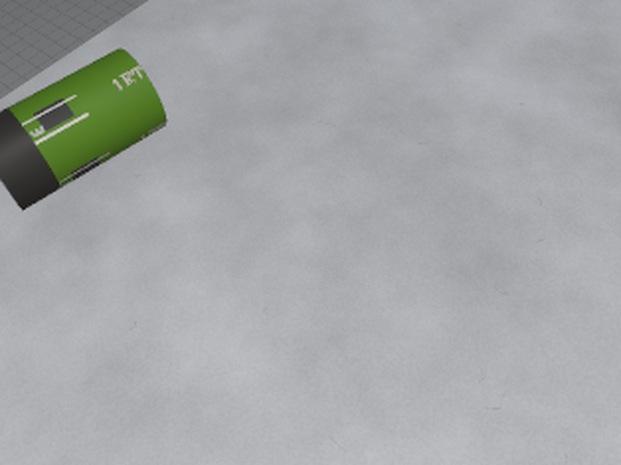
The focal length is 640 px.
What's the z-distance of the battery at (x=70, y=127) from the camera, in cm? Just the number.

21.3

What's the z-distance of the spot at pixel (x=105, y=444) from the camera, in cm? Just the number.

17.6

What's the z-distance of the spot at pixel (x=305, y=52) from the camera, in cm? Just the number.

27.0

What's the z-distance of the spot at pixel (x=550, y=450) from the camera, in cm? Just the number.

16.8

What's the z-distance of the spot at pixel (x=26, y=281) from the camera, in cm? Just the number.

21.0

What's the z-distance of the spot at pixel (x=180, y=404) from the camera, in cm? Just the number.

18.1

